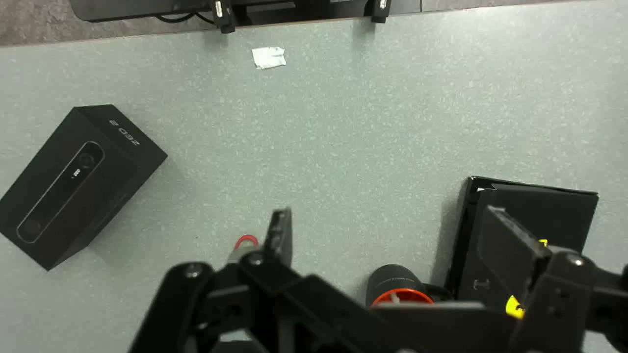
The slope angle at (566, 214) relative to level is 5 deg.
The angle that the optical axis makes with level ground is 76 deg.
